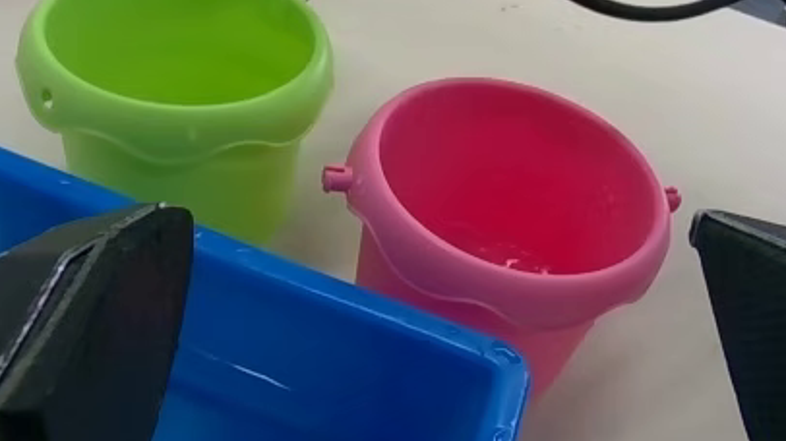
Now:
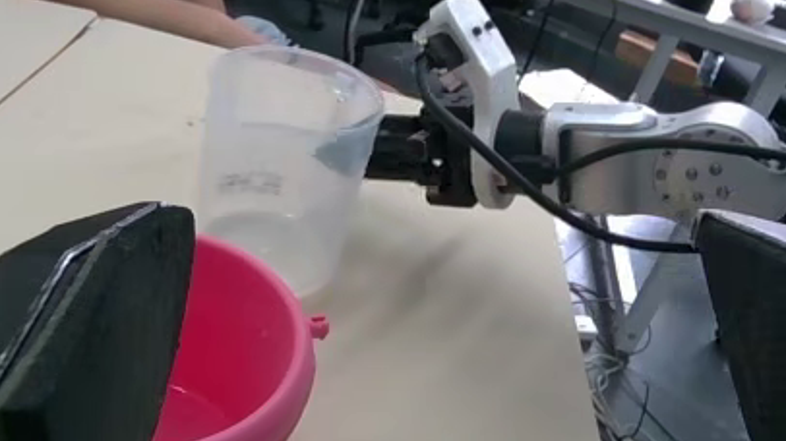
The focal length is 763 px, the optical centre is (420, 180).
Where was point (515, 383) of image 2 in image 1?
out of view
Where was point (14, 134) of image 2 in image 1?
[351, 2]
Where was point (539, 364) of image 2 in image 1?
out of view
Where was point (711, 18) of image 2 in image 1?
out of view
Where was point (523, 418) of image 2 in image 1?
out of view
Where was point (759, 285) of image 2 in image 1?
on the gripper
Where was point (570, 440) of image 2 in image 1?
out of view
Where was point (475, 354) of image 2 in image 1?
out of view
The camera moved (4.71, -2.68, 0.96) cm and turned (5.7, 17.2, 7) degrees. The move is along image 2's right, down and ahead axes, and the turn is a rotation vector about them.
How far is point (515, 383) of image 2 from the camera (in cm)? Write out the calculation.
Match in image 1: out of view, so can't triangulate
Depth by eye ≈ 41.1 cm
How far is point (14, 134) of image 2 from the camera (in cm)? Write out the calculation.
Match in image 1: (351, 2)
Lens distortion: small
Without the rotation = (351, 2) rotated by (-5.7, -17.2, -7) degrees = (91, 95)
Parallax in x = 91 − 14 = 77 px
Pixels from centre = 91 − 420 = -329 px
Depth = (focal length × move right − pixels from centre × move ahead) / parallax = (763 × 4.71 − (-329) × 0.96) / 77 = (3593.73 − (-315.84)) / 77 = 3909.57 / 77 = 50.8 cm
